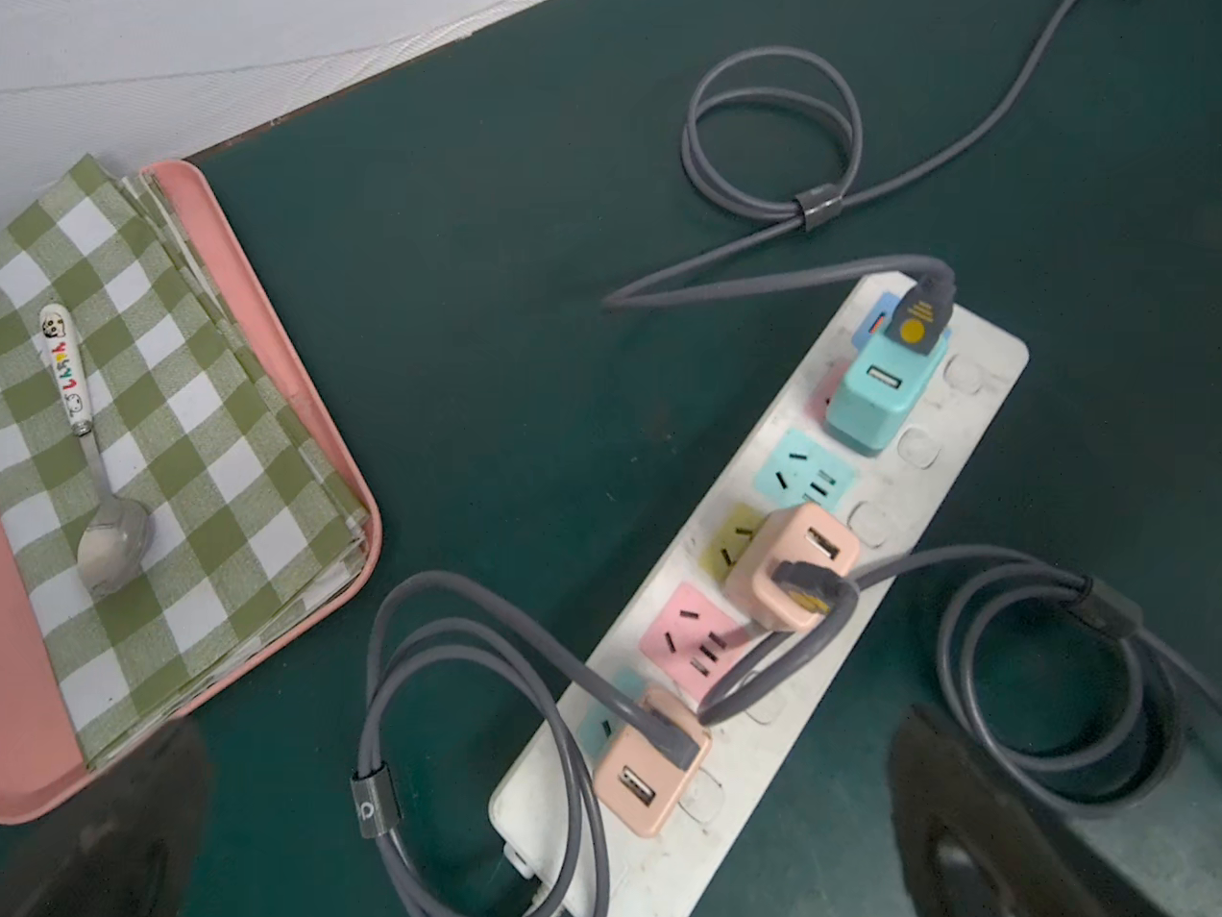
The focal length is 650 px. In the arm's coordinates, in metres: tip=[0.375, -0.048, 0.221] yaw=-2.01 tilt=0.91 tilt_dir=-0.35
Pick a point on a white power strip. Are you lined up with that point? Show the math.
White power strip: pixel (897, 490)
Where the gripper would land, going straight down: (573, 733)
Gap right in the image ~ 0.143 m
Gap up in the image ~ 0.087 m
Image right, in the arm's axes = (cos(yaw), sin(yaw)) = (cos(-2.01), sin(-2.01)) = (-0.425, -0.905)
Image up, in the arm's axes = (-sin(yaw), cos(yaw)) = (0.905, -0.425)
Move = gap right * image right + gap up * image up = 0.143 * (-0.425, -0.905) + 0.087 * (0.905, -0.425) = (0.018, -0.166) m
New position = tip + move = (0.375, -0.048) + (0.018, -0.166) = (0.393, -0.214) m
Length of the move = sqrt(0.018**2 + (-0.166)**2) = 0.167 m
Lined up (within 0.02 m)? 0.167 >= 0.02, so no
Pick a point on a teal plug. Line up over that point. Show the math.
Teal plug: pixel (891, 374)
Where the gripper would land, going straight down: (573, 733)
Gap right in the image ~ 0.130 m
Gap up in the image ~ 0.118 m
Image right, in the arm's axes = (cos(yaw), sin(yaw)) = (cos(-2.01), sin(-2.01)) = (-0.425, -0.905)
Image up, in the arm's axes = (-sin(yaw), cos(yaw)) = (0.905, -0.425)
Move = gap right * image right + gap up * image up = 0.130 * (-0.425, -0.905) + 0.118 * (0.905, -0.425) = (0.052, -0.168) m
New position = tip + move = (0.375, -0.048) + (0.052, -0.168) = (0.427, -0.216) m
Length of the move = sqrt(0.052**2 + (-0.168)**2) = 0.176 m
Lined up before moving (within 0.02 m)? 0.176 >= 0.02, so no
